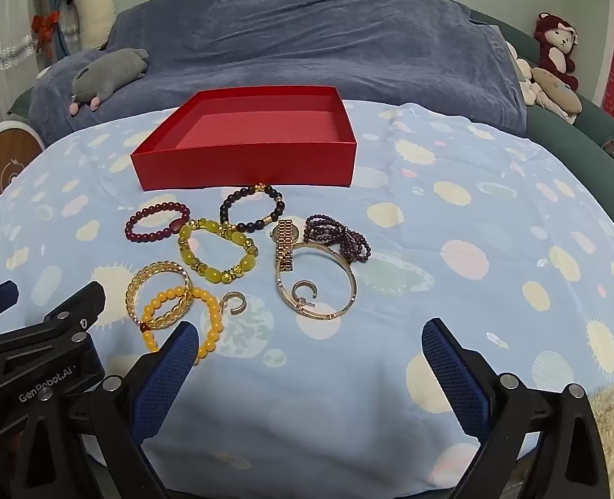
### Does the surface at <245, 151> or the surface at <248, 69> sit farther from the camera?
the surface at <248, 69>

### whether the surface at <214, 398> is farther from the viewer than the surface at <165, 187>
Yes or no?
no

### Need depth of the surface at <360, 289> from the camera. Measure in mm. Roughly is fine.
197 millimetres

### does the camera sit more than 90 millimetres from the surface at <117, 257>
Yes or no?
yes

### Please give distance of the surface at <245, 151> from the surface at <360, 289>. Measure in mm. Roughly is fine.
167 millimetres

### Measure how far the surface at <248, 69> and the surface at <371, 313> are from each other. Measure in mm. Roughly is fine.
1054 millimetres

### The surface at <165, 187> from the surface at <214, 398>, distance (mm)? Roughly is fine.
233 millimetres

### Range to the surface at <371, 313> (mm)? Roughly is fine.
184 millimetres

